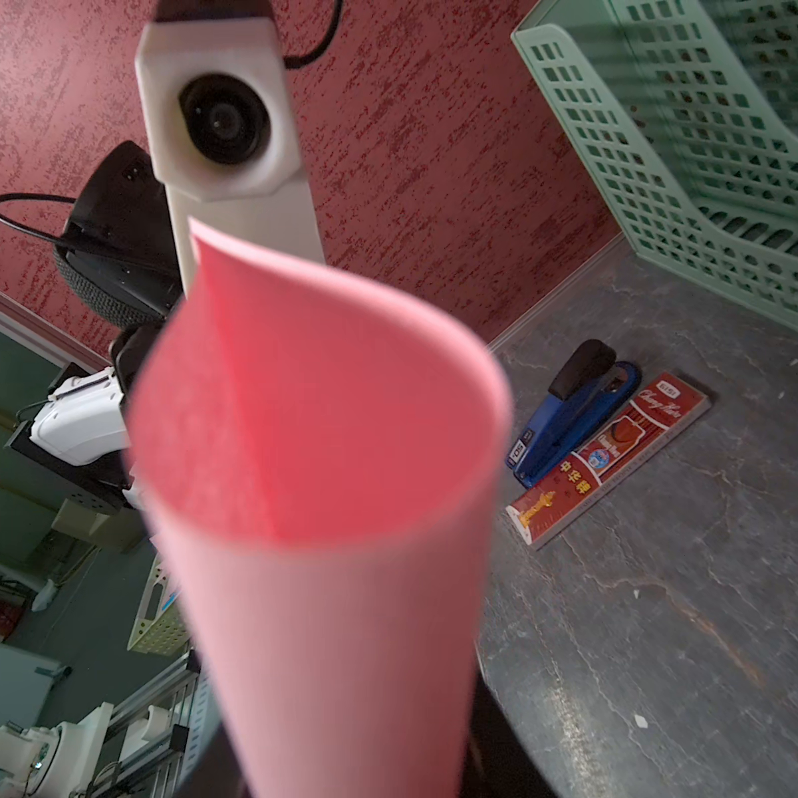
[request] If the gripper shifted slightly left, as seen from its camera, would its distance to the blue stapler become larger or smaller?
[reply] Larger
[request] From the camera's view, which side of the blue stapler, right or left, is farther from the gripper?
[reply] Right
